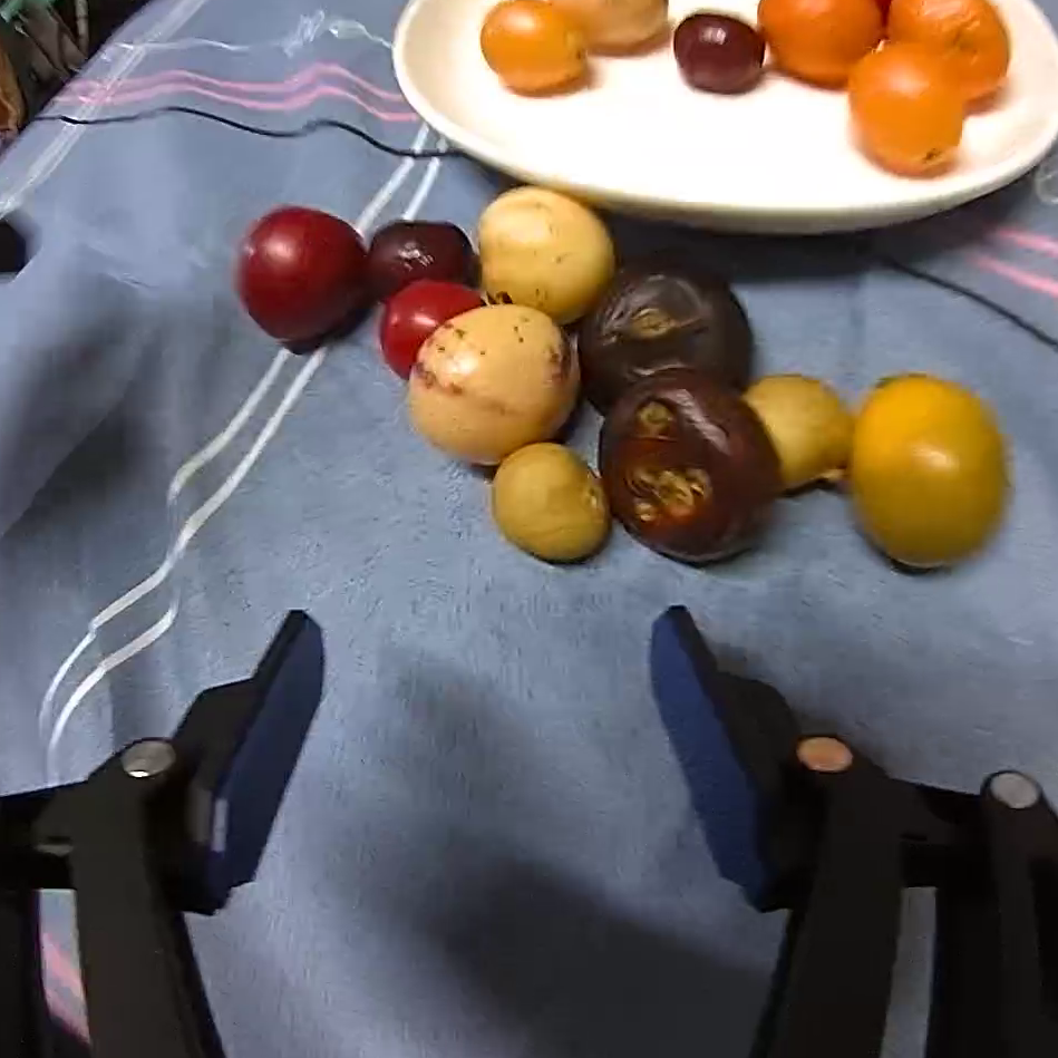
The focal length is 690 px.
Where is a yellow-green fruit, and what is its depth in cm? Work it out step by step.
Pixel: (551, 507)
Endpoints: (550, 443), (550, 561)
Span in pixels = 561 - 443 = 118 px
Physical span ≈ 2.6 cm
Depth = focal length × physical span / span in pixels = 690 × 2.6 / 118 = 15.2 cm
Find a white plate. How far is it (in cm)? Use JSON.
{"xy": [767, 159], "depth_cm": 19.0}
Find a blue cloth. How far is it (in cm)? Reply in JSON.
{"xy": [488, 945], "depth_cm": 12.2}
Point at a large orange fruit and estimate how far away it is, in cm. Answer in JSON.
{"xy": [941, 15], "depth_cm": 15.3}
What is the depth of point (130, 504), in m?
0.205
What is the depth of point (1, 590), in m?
0.206
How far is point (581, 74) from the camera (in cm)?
23.0
